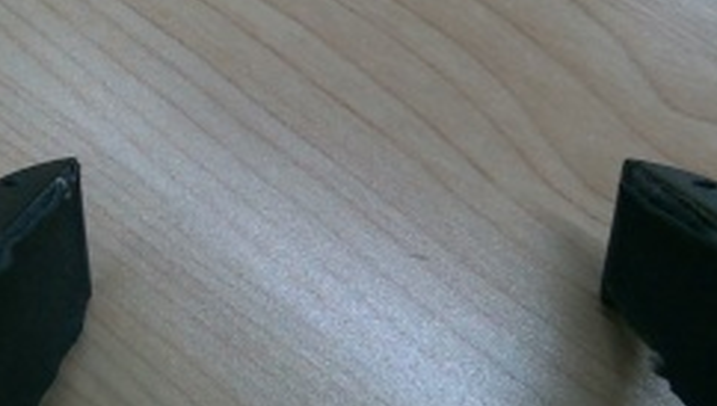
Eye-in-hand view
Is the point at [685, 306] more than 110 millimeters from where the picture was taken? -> No.
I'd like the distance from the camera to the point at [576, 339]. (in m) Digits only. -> 0.105
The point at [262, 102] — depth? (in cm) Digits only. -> 11.7
